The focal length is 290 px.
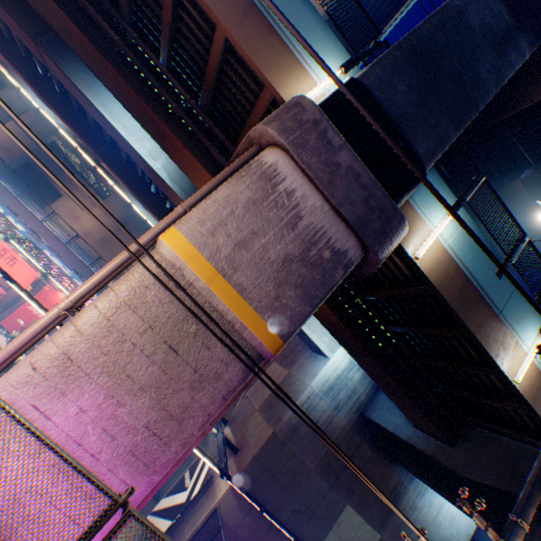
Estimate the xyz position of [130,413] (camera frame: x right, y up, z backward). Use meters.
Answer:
(-2.35, -2.39, -4.94)

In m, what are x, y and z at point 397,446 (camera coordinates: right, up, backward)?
(6.72, -9.29, -15.67)

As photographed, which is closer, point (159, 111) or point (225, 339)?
point (225, 339)

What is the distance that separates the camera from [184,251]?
5.35 metres

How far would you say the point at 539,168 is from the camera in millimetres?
18019

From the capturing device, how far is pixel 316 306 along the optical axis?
20.5 ft

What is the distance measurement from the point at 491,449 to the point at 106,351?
550 inches

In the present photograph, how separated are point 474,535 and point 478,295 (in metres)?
22.6

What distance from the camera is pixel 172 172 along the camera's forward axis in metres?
14.7

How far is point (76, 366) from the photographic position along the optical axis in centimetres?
474

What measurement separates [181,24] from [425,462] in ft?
64.8

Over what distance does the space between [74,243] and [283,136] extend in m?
43.3

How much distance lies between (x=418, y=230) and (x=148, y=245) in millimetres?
7007

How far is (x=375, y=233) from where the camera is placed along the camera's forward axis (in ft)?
21.8

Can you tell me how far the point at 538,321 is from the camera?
9.40 metres

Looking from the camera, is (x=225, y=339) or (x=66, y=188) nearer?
(x=66, y=188)

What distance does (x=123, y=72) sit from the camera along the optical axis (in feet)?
30.1

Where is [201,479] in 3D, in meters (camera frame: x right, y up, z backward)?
(-3.48, -10.55, -14.98)

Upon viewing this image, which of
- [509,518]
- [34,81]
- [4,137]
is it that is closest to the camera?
[509,518]

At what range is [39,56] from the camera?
1459cm

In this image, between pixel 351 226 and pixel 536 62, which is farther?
pixel 536 62

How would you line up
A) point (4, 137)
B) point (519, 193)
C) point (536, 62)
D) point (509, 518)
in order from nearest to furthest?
point (509, 518) < point (536, 62) < point (519, 193) < point (4, 137)

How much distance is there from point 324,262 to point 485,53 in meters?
8.56
